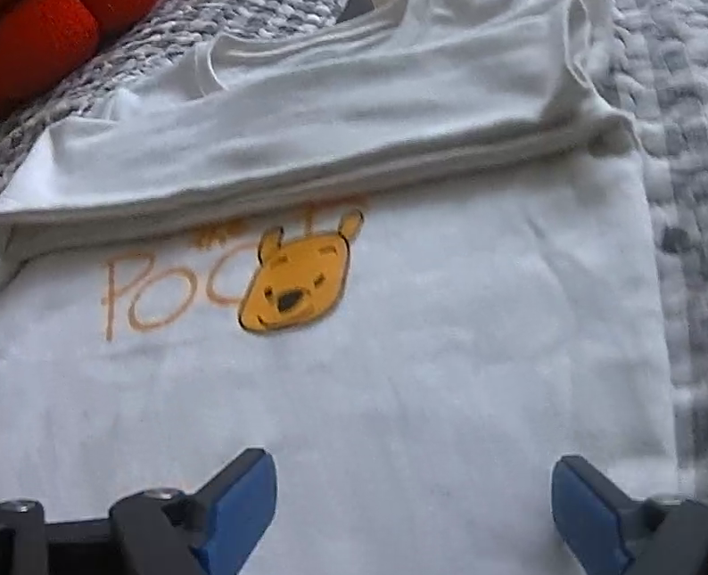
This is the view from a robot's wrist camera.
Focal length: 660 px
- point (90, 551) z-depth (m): 0.09
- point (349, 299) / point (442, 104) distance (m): 0.11
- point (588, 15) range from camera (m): 0.28
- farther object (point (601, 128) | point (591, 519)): point (601, 128)
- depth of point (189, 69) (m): 0.42
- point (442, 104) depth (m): 0.29
